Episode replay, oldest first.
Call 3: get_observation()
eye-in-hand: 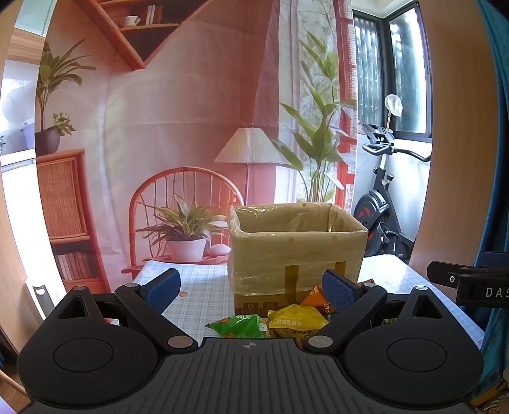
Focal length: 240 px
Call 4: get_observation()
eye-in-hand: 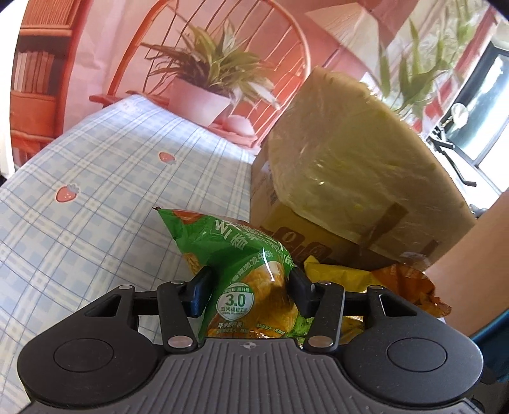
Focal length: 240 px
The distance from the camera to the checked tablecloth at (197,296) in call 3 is 581 mm.
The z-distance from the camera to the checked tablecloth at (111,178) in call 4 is 243 mm.
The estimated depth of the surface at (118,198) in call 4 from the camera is 230 mm.
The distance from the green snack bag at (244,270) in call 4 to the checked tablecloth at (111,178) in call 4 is 212 mm.
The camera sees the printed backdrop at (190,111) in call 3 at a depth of 665 mm.
